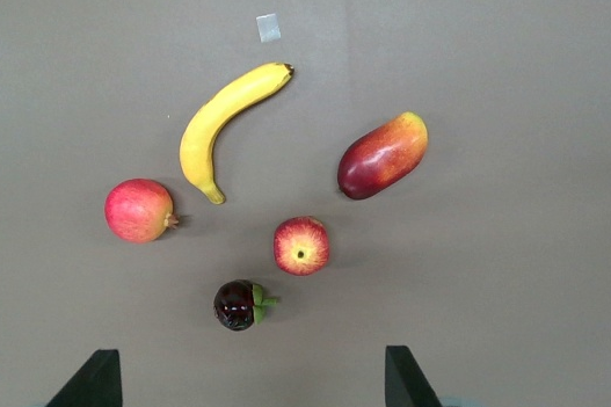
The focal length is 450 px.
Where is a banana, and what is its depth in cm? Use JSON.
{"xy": [266, 79], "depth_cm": 51.7}
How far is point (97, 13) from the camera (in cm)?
54.1
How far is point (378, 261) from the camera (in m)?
0.58
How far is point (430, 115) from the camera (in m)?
0.54
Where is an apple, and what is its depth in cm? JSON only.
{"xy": [299, 241], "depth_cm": 51.8}
